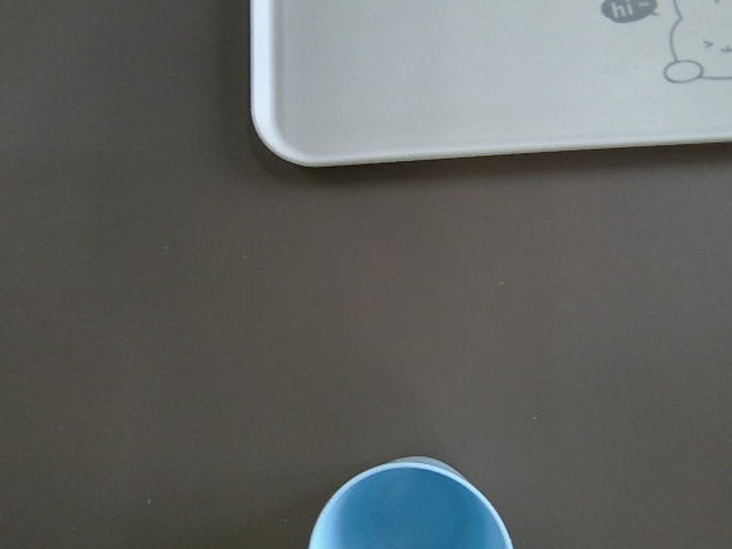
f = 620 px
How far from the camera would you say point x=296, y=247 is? 33.5 cm
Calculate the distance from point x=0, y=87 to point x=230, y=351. 21.3 cm
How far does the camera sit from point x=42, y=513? 33.3 cm
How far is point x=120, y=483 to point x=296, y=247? 15.6 cm
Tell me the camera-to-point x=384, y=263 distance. 32.7 cm
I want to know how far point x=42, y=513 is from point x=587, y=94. 36.5 cm
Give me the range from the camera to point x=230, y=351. 33.2 cm
